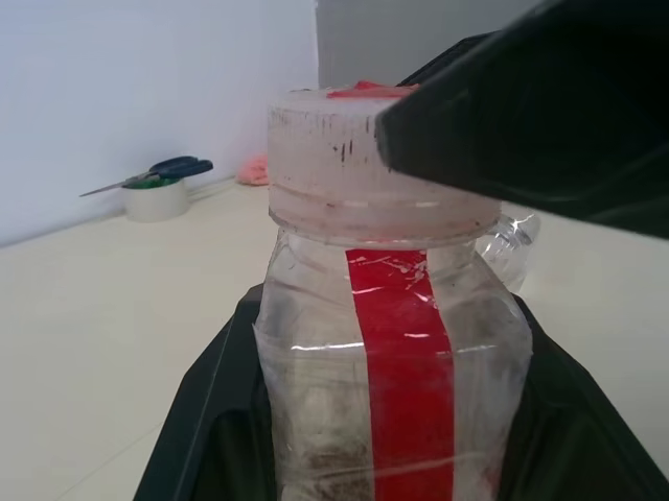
Find the distance between the bottle at (x=396, y=346) and the camera.
=> 5.6 cm
Is pixel (x=416, y=118) nearer the camera than pixel (x=166, y=163) is? (Y/N)
=> Y
distance camera pixel (x=475, y=89)
=> 5.4 cm
Give an estimate of the distance between pixel (x=296, y=376) and the bottle at (x=396, y=346).
=> 1.5 cm
